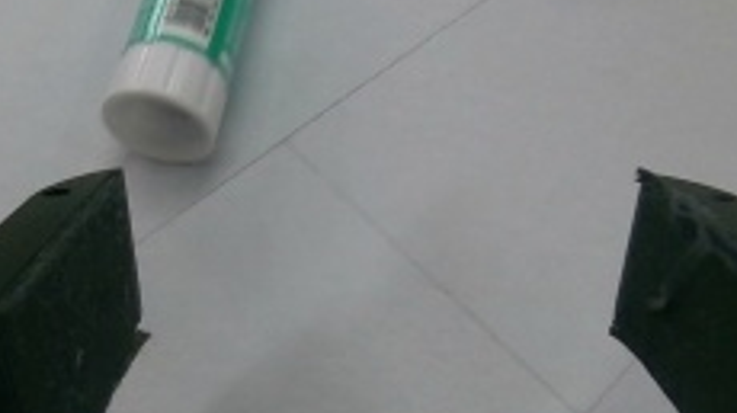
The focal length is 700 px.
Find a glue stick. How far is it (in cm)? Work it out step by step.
Position in the image: (171, 81)
Edges: (142, 10), (241, 35)
Apparent size = √((241 - 142)² + (35 - 10)²) = 102 px
Real size ≈ 2.2 cm
Distance = focal length · real size / apparent size = 700 · 2.2 / 102 = 15.1 cm
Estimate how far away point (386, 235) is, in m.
0.16
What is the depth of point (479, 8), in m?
0.19
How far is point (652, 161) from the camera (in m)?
0.17
